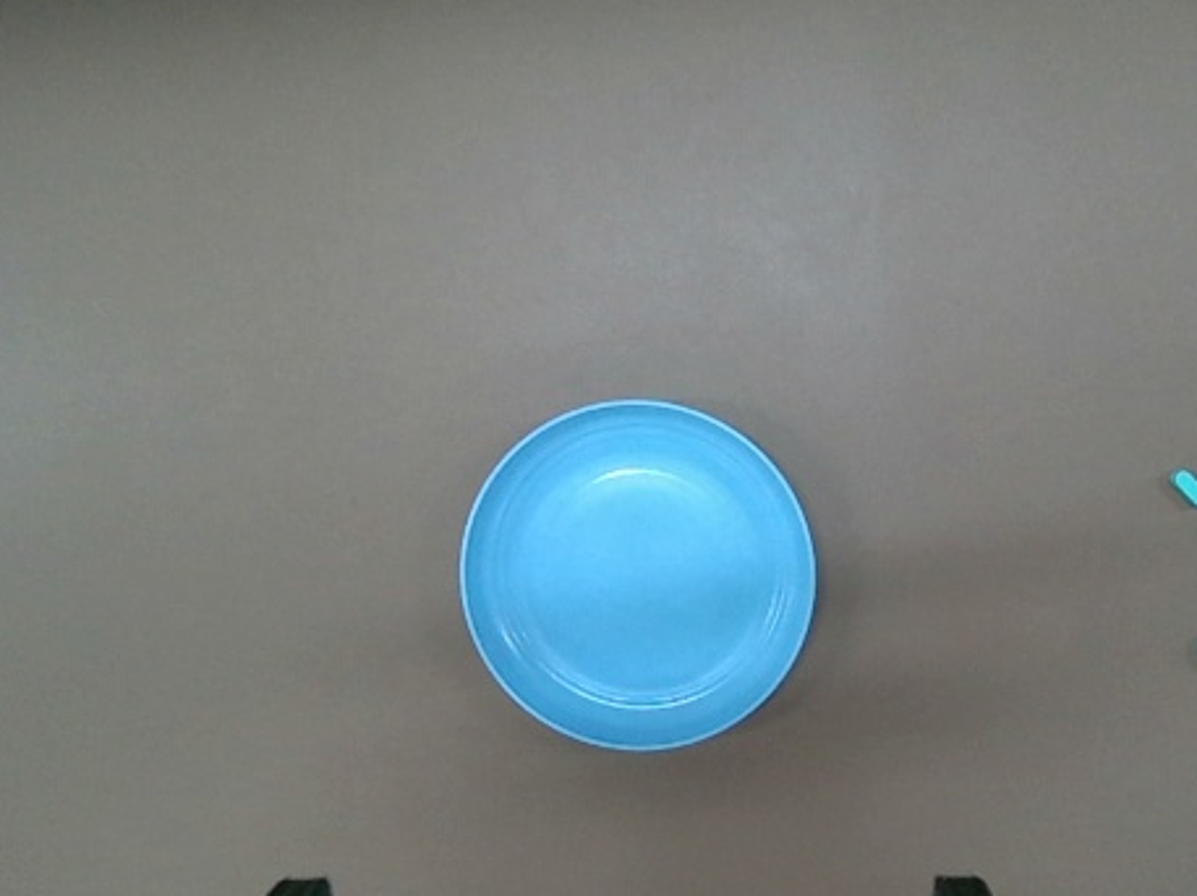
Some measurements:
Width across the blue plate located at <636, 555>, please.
From the image, the width of the blue plate located at <636, 555> is estimated at 19.6 centimeters.
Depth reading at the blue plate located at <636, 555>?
The blue plate located at <636, 555> lies at roughly 57.9 centimeters from the camera.
